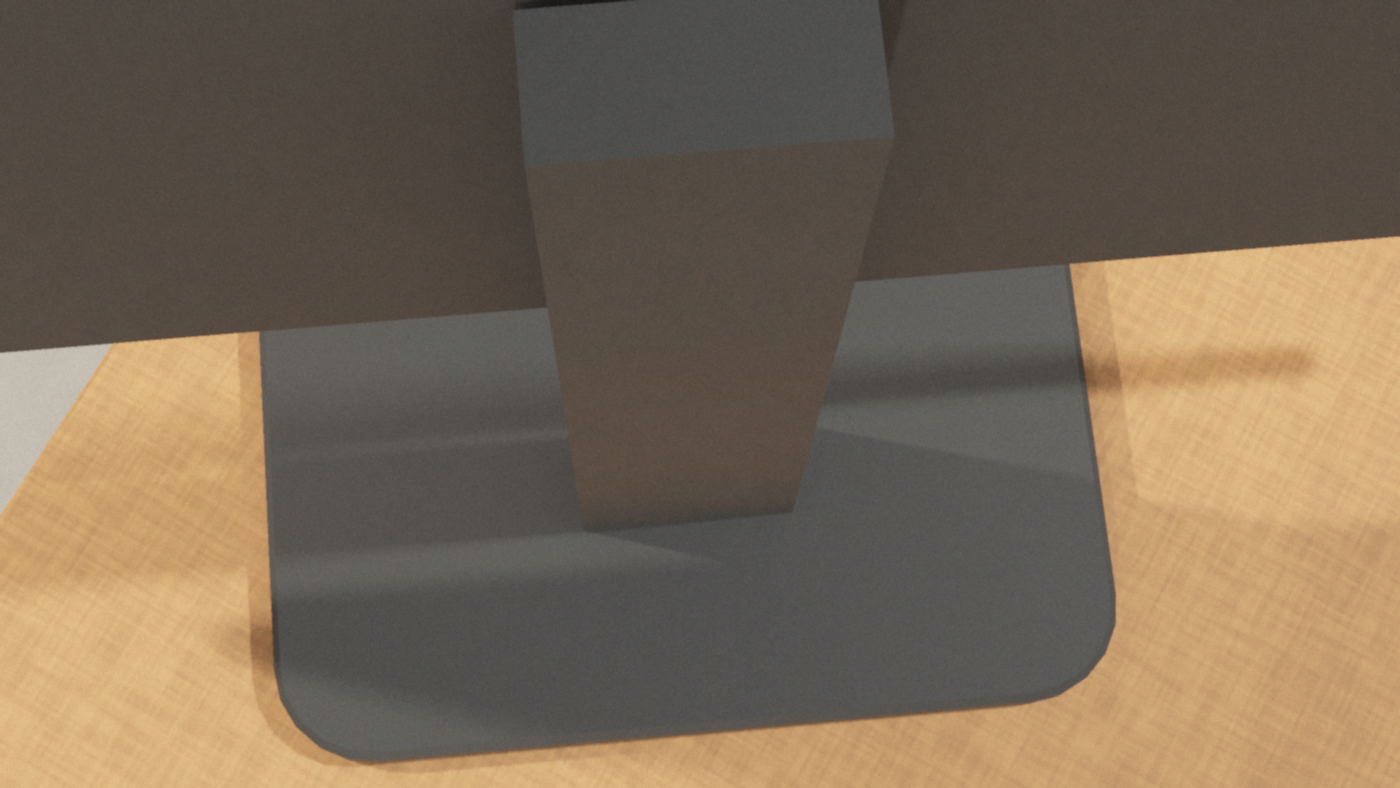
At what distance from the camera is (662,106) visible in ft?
1.111

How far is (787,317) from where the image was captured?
1.391 ft

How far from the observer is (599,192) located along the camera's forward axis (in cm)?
35.0

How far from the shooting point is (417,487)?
59.9 centimetres

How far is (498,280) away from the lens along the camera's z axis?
1.549 ft

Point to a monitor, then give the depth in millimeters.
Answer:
(667, 319), 418 millimeters

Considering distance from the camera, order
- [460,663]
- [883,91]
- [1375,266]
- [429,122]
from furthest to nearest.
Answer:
[1375,266] > [460,663] > [429,122] > [883,91]

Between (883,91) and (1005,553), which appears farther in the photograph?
(1005,553)

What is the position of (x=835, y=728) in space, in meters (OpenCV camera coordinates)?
(0.035, 0.087, 0.594)

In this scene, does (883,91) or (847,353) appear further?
(847,353)

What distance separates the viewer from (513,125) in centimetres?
39.1

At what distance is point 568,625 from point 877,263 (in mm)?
155

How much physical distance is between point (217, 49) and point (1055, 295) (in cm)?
31.7

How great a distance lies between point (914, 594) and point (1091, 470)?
5.8cm

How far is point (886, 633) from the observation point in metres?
0.591

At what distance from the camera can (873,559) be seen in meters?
0.596

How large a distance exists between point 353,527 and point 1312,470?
25.7cm

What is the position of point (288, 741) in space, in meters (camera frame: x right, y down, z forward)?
(-0.107, 0.090, 0.591)
